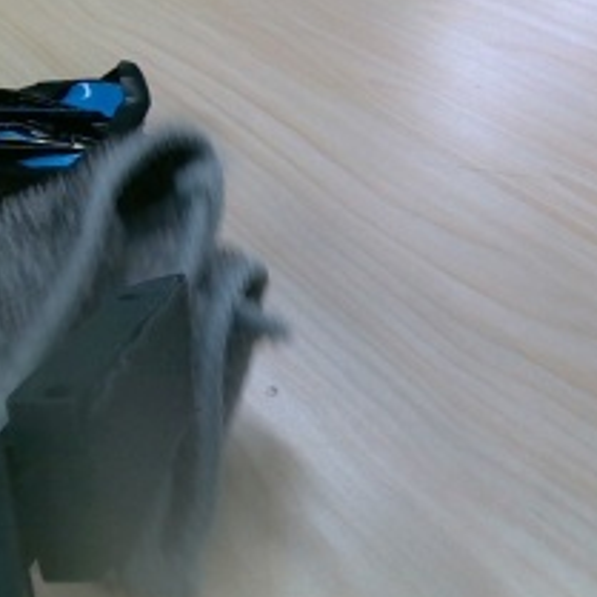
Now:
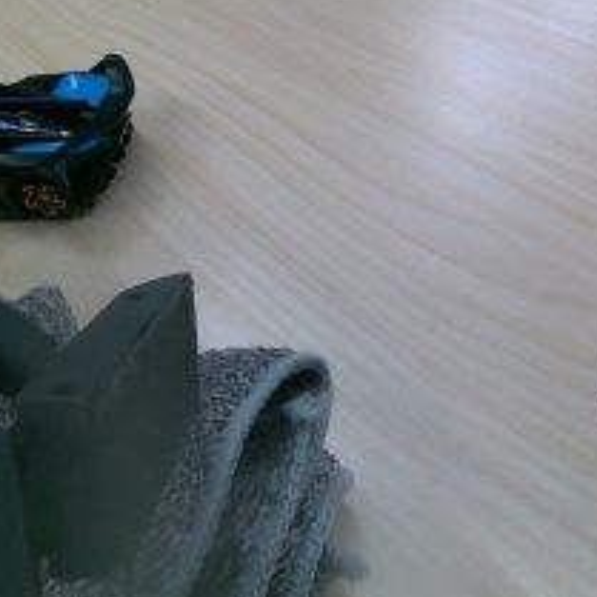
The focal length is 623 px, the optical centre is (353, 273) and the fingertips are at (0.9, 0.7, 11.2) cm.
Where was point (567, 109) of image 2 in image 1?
[593, 129]
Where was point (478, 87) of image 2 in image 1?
[503, 102]
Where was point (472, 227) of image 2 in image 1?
[498, 253]
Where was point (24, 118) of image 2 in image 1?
[35, 129]
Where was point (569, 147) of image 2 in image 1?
[596, 169]
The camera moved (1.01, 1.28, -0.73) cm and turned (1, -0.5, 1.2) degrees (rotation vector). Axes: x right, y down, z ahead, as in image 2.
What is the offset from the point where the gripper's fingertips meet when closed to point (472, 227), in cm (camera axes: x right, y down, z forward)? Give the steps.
Match in image 1: (498, 253)
Lens distortion: small
Without the rotation = (498, 253) rotated by (-1, 0.5, -1.2) degrees = (503, 261)
Parallax in y = 261 − 227 = 34 px
Pixels from centre = 261 − 273 = -12 px
Depth = (focal length × move down − pixels from centre × move ahead) / parallax = (623 × 1.28 − (-12) × (-0.73)) / 34 = (797.44 − 8.76) / 34 = 788.68 / 34 = 23.2 cm
Right of the camera = (x − centre x) × depth / focal length = (472 − 353) × 23.2 / 623 = 4.4 cm
Down from the camera = (y − centre y) × depth / focal length = (227 − 273) × 23.2 / 623 = -1.7 cm
Offset = (right, down, depth) − fingertips = (4.4, -1.7, 23.2) − (0.9, 0.7, 11.2) = (3.5, -2.4, 12.0) cm
Between the fingers? no
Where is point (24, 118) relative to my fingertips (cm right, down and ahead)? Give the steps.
Match in image 1: (35, 129)
Lens distortion: small
Without the rotation = (35, 129) rotated by (-1, 0.5, -1.2) degrees = (40, 148)
Parallax in y = 148 − 118 = 30 px
Pixels from centre = 148 − 273 = -125 px
Depth = (focal length × move down − pixels from centre × move ahead) / parallax = (623 × 1.28 − (-125) × (-0.73)) / 30 = (797.44 − 91.25) / 30 = 706.19 / 30 = 23.5 cm
Right of the camera = (x − centre x) × depth / focal length = (24 − 353) × 23.5 / 623 = -12.4 cm
Down from the camera = (y − centre y) × depth / focal length = (118 − 273) × 23.5 / 623 = -5.8 cm
Offset = (right, down, depth) − fingertips = (-12.4, -5.8, 23.5) − (0.9, 0.7, 11.2) = (-13.3, -6.5, 12.3) cm
Between the fingers? no
